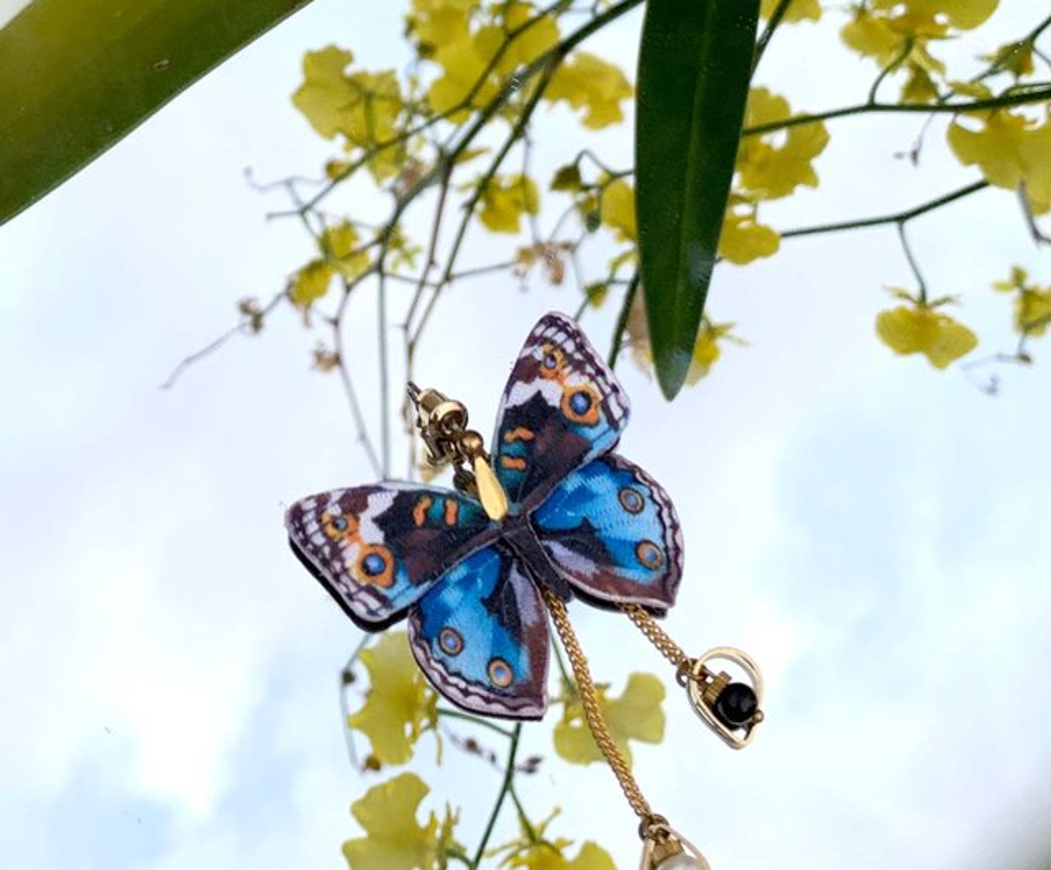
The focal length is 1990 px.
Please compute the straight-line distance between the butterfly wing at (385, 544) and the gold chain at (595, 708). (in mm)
approx. 30 mm
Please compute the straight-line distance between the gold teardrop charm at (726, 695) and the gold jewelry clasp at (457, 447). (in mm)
approx. 43 mm
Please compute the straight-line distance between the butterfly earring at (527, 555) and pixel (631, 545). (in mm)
approx. 12 mm
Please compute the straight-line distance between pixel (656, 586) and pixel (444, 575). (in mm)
approx. 24 mm
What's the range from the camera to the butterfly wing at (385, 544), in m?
approx. 0.216 m
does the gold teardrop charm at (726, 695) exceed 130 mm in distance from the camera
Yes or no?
yes
